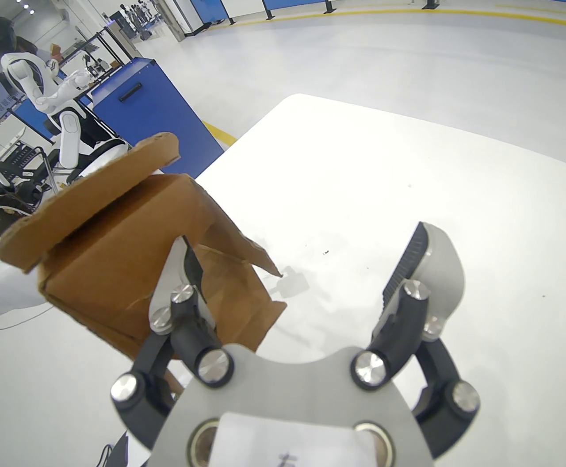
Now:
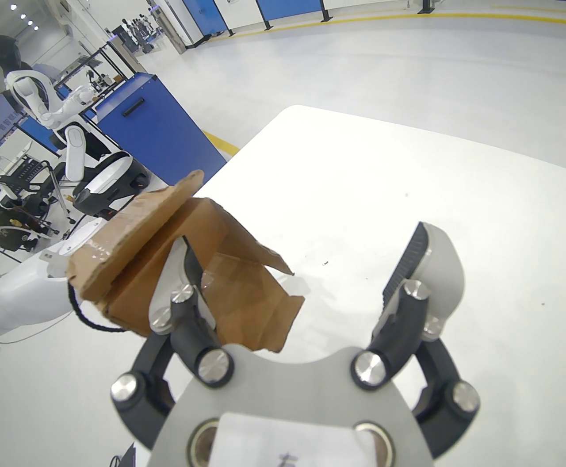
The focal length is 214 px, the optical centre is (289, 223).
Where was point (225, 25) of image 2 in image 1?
[226, 13]
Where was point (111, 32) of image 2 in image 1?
[109, 17]
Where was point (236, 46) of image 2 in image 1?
[236, 35]
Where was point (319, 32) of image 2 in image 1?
[321, 24]
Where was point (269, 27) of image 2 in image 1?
[270, 17]
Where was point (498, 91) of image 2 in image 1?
[499, 90]
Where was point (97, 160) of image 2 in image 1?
[92, 147]
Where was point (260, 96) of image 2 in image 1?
[260, 86]
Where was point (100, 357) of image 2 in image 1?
[93, 346]
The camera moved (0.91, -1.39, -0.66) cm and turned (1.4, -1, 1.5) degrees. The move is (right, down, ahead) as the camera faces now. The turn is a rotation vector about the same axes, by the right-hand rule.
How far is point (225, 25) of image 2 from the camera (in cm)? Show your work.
Match in image 1: (226, 13)
Lens distortion: too large to triangulate
Depth ≈ 441.9 cm
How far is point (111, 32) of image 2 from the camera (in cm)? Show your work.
Match in image 1: (109, 17)
Lens distortion: too large to triangulate
Depth ≈ 427.9 cm
